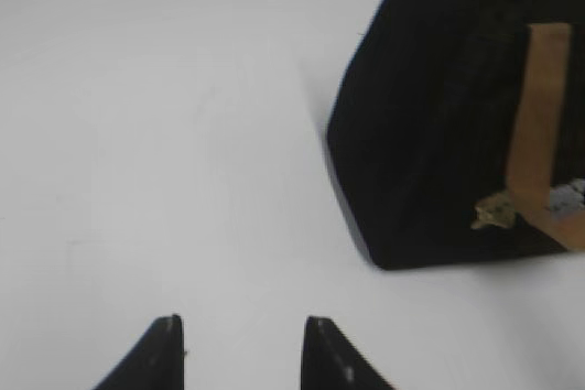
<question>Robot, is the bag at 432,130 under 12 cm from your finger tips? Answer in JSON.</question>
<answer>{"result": false}</answer>
